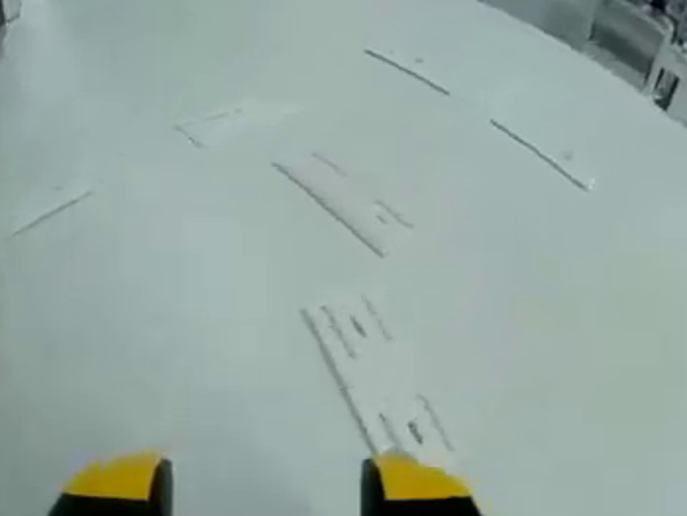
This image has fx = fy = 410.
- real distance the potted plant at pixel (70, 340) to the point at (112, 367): not in the image
- white tabletop in view: true
